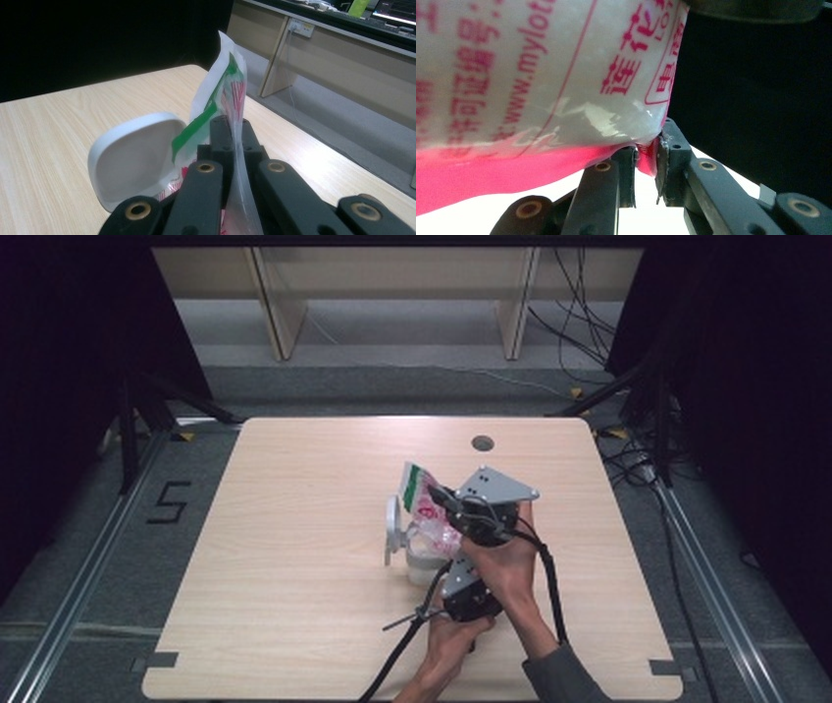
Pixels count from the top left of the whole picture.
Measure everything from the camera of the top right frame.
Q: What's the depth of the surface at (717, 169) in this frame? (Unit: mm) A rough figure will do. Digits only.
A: 71
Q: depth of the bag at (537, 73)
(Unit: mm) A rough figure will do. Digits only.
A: 50
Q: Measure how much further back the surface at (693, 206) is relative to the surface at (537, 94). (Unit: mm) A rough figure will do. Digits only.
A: 21
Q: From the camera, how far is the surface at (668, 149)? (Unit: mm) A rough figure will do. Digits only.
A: 79
